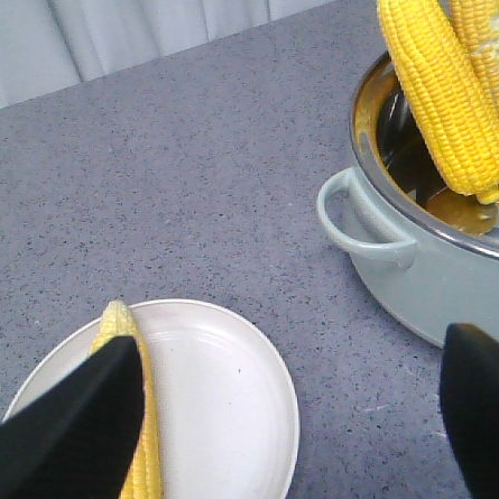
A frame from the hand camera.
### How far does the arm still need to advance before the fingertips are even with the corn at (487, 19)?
29.9 centimetres.

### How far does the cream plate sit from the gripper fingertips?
28.9 centimetres.

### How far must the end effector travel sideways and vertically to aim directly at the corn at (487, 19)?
13.6 centimetres right; 6.3 centimetres up.

